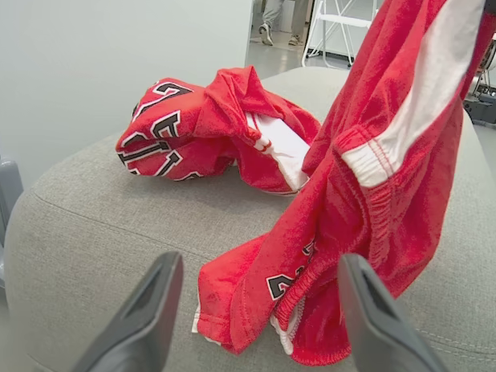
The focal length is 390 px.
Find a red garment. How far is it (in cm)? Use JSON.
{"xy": [367, 207], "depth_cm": 20.7}
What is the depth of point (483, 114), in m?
2.382
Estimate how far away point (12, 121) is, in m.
0.638
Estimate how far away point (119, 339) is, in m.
0.074
